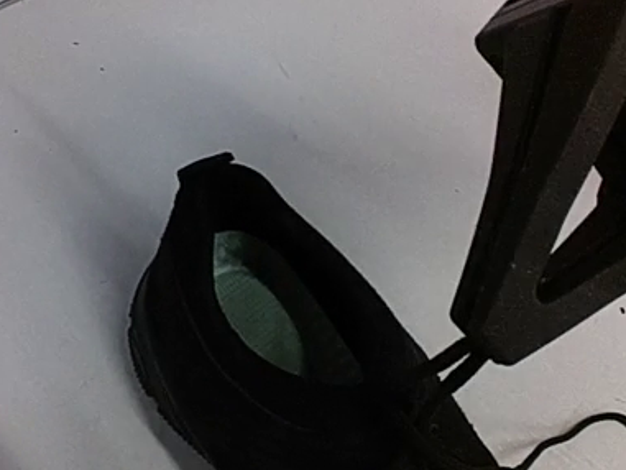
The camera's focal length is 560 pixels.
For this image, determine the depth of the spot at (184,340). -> 191 mm
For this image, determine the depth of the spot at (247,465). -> 184 mm
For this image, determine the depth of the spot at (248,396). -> 177 mm
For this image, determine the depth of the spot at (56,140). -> 335 mm
